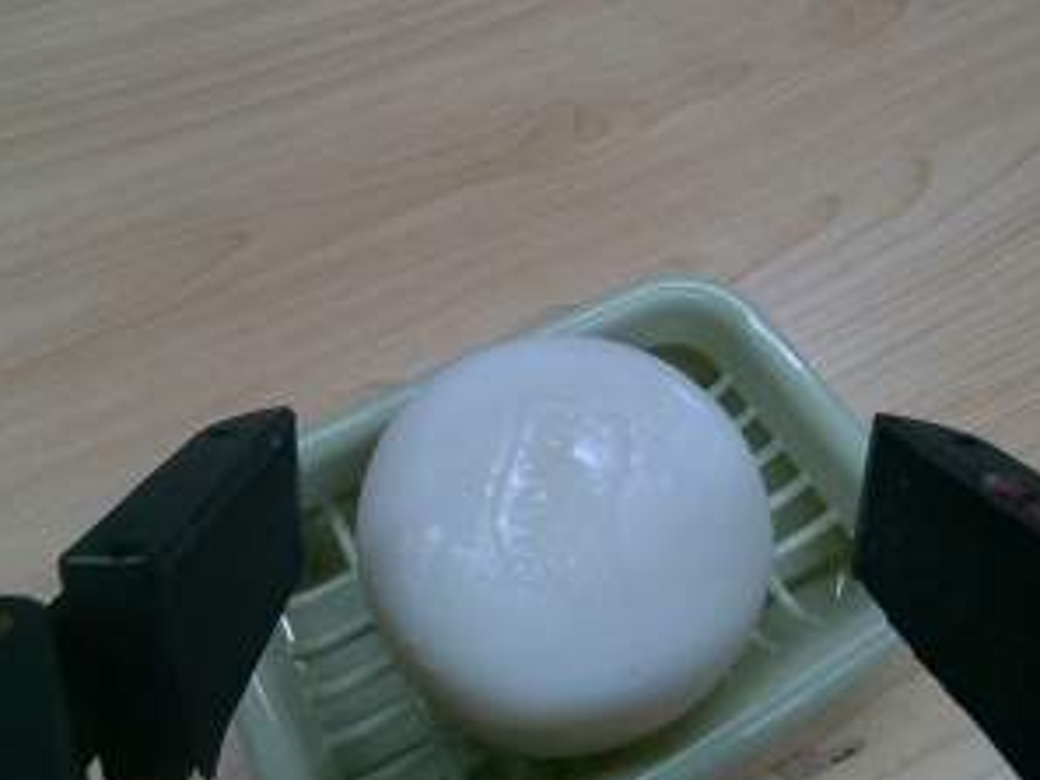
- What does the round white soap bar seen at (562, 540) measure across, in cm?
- ~6.2 centimetres.
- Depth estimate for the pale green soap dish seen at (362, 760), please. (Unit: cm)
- ~12.9 centimetres.
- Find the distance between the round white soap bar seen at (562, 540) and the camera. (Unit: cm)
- ~11.1 centimetres.
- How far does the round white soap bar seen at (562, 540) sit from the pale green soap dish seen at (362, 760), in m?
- ~0.055 metres.
